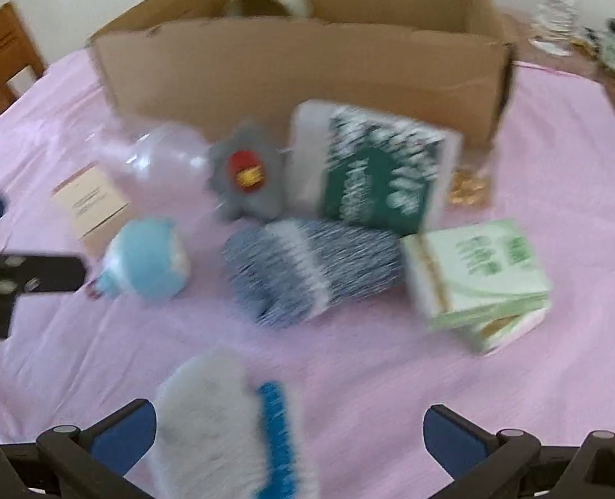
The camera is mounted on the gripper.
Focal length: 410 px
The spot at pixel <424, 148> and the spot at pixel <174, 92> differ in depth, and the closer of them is the spot at pixel <424, 148>.
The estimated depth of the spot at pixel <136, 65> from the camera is 266 mm.
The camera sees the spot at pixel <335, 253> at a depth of 192 mm.
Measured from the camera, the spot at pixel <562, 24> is 412 mm away.
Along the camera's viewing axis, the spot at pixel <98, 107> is 390 mm out.
